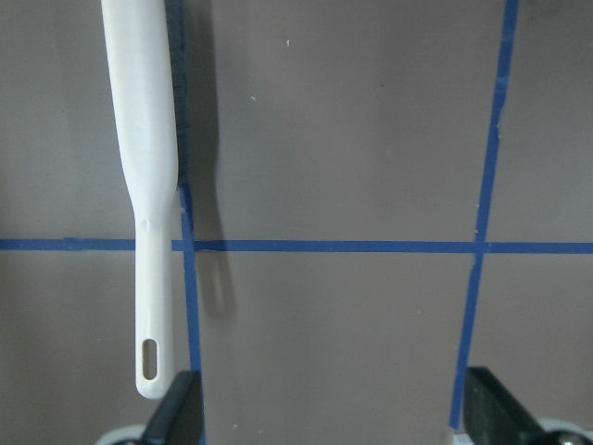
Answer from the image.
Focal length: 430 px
Operator: How much distance separates the camera from the point at (346,329) (m)?
Robot: 0.382 metres
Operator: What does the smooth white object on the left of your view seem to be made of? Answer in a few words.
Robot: Mostly white plastic
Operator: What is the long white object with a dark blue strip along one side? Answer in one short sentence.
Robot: It looks like a hand brush with dark blue bristles.
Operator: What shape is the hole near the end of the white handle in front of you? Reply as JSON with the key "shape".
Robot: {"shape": "elongated oval"}
Operator: Pick the farther one: the point at (226,140) or the brush at pixel (148,184).
Robot: the point at (226,140)
